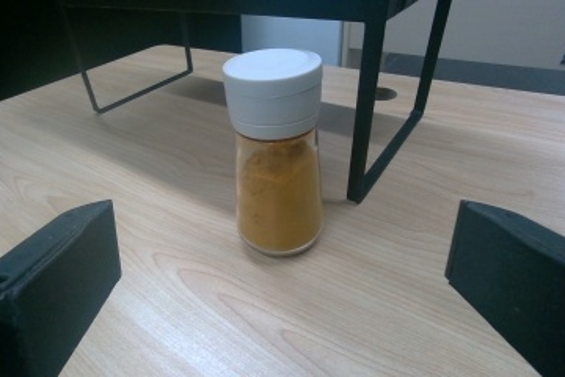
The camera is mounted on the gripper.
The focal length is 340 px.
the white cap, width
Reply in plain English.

Somewhere near 0.06 m.

